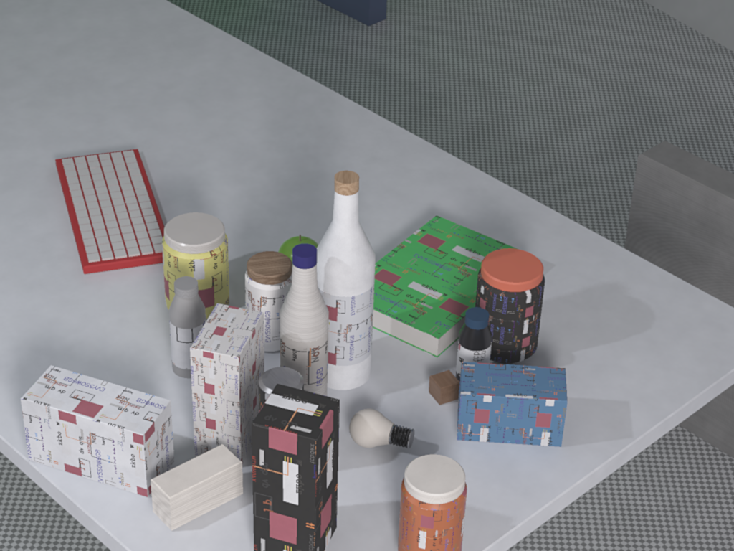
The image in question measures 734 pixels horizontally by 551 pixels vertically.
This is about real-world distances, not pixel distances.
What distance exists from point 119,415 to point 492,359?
1.714 ft

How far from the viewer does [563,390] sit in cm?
192.4

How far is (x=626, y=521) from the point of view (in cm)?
315.9

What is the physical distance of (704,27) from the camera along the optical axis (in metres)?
4.911

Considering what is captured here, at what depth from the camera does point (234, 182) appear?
2.426 metres

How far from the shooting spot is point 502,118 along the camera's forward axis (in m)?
4.465

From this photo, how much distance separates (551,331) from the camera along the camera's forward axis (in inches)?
84.39

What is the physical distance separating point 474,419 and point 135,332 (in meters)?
0.491

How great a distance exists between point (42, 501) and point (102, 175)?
1004 millimetres

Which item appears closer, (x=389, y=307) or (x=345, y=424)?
(x=345, y=424)

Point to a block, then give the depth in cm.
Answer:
[196,486], 180.4 cm

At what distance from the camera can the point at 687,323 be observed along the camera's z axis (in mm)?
2166

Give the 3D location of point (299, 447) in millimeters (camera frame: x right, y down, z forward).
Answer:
(-72, 183, 1671)

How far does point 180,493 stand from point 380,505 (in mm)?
241

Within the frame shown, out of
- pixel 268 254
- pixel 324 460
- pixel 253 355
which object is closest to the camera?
pixel 324 460

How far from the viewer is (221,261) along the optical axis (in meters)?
2.098

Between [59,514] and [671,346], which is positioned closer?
[671,346]

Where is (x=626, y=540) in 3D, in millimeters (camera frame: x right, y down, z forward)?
(515, 527, 3117)
